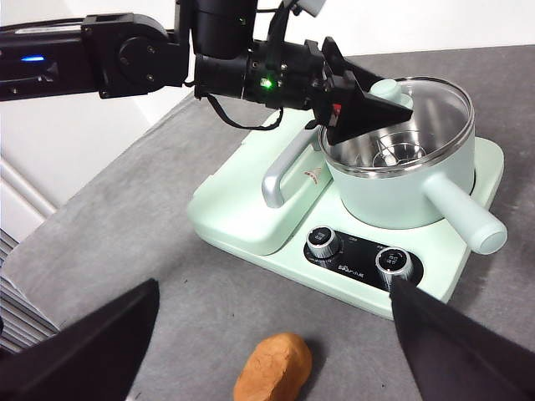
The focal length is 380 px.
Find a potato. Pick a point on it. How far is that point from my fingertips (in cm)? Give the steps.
Where the fingertips would meet: at (277, 289), depth ≈ 12.3 cm
Potato: at (273, 375), depth ≈ 36.0 cm
Ahead = object depth - fingertip depth = 36.0 - 12.3 = 23.7 cm
Right of the fingertips ≈ -0.1 cm
Down from the fingertips ≈ 13.8 cm
Total distance = √(ahead² + right² + down²) = √(23.7² + (-0.1)² + 13.8²) = 27.4 cm
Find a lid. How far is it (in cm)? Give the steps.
Position in the image: (450, 116)
Edges: (344, 171), (463, 90)
Apparent span = √((463 - 344)² + (171 - 90)²) = 144 px
Actual span ≈ 13.9 cm
Depth = focal length × actual span / apparent span = 380 × 13.9 / 144 = 36.7 cm
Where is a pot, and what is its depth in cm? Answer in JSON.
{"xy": [404, 175], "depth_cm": 35.2}
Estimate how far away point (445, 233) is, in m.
0.387
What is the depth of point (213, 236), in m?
0.506
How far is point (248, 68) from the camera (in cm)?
33.1
